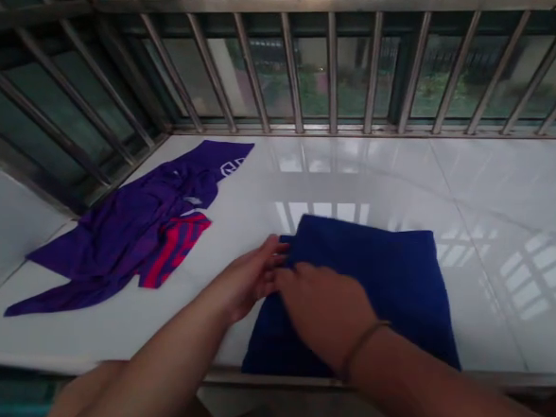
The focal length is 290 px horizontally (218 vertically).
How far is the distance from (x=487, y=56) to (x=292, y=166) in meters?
0.709

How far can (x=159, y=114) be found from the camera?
2.910ft

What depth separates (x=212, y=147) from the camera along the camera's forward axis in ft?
2.803

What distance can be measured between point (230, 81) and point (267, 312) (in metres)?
2.318

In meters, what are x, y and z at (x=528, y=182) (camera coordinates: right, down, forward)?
(0.846, -0.106, 0.858)

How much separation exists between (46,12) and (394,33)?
2.233ft

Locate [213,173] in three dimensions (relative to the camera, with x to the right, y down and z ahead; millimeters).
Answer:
(-153, -117, 756)

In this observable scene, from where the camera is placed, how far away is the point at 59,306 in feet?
1.894

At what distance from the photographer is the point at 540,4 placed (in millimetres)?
399

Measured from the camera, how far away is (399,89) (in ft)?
2.344

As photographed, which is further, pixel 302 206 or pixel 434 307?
pixel 302 206

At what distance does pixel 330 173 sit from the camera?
102.5cm

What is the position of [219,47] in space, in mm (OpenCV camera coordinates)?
(-408, -1440, 1872)

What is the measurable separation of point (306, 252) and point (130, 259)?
0.318 metres

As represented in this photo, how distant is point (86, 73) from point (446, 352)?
3.037ft

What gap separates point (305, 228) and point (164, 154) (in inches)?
21.95

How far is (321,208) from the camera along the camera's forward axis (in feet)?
4.160

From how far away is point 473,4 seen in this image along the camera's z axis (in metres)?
0.427

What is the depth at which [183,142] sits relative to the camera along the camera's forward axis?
0.901m

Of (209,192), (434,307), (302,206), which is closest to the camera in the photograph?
(434,307)

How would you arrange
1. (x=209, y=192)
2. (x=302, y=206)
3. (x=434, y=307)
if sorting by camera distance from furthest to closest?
(x=302, y=206) → (x=209, y=192) → (x=434, y=307)

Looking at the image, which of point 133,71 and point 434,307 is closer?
point 434,307

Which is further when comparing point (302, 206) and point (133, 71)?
point (302, 206)
